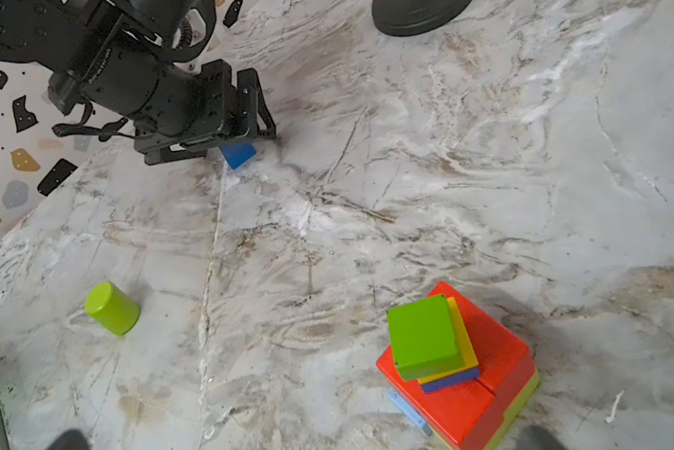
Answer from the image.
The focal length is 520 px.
Would pushing the green block at column 425, row 347 to the right, as seen from the camera, move it toward the lime cylinder at column 111, row 308? Answer in JSON. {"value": "no"}
Which of the green block at column 425, row 347 or the lime cylinder at column 111, row 308 does not have the other one to its left, from the camera's view? Answer in JSON. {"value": "the lime cylinder"}
In a depth image where larger numbers mean farther from the camera, which would have the smaller value, the lime cylinder at column 111, row 308 or the green block at column 425, row 347? Answer in JSON. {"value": "the green block"}
